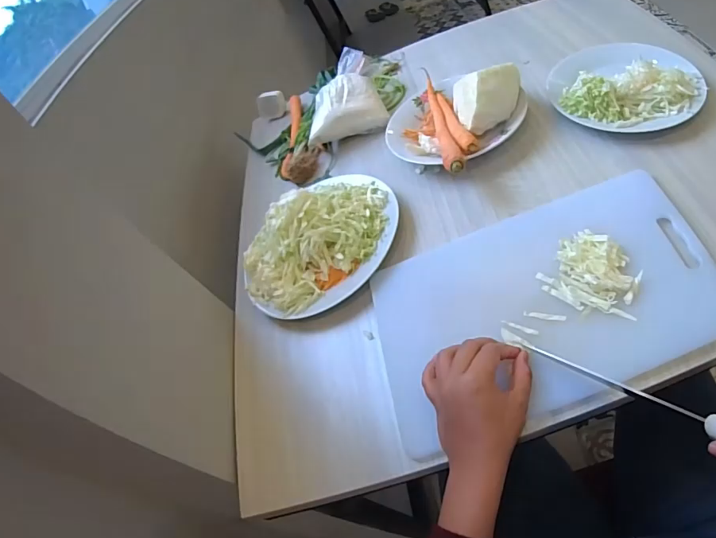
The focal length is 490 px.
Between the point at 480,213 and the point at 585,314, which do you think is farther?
the point at 480,213

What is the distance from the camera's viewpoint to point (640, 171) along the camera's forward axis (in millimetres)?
495

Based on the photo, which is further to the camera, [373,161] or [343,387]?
[373,161]

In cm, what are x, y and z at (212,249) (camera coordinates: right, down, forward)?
(-22.9, -3.4, 74.6)

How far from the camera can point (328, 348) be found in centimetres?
55.4

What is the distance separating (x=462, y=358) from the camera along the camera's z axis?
16.04 inches

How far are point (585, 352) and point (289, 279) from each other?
13.76 inches

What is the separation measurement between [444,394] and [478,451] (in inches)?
2.30

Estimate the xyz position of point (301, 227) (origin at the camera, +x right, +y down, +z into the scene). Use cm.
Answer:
(-6.9, -5.0, 59.0)

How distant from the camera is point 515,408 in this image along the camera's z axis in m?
0.381

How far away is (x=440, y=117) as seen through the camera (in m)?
0.668

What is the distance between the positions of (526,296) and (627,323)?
0.345ft

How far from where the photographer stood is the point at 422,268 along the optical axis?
21.75 inches

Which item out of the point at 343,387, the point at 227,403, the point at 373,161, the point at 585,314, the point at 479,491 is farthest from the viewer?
the point at 373,161

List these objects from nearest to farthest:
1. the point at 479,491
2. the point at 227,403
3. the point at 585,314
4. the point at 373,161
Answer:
the point at 479,491
the point at 585,314
the point at 227,403
the point at 373,161

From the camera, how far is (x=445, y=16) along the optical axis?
2499 mm

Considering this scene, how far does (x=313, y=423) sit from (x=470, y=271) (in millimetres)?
235

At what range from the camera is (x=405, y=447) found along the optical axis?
438 millimetres

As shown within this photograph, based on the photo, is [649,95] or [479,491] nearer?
[479,491]

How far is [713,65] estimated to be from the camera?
0.543 meters

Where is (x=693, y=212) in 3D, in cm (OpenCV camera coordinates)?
(35.5, -7.2, 43.4)

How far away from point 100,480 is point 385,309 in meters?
0.383

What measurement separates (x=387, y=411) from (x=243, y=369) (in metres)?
0.220
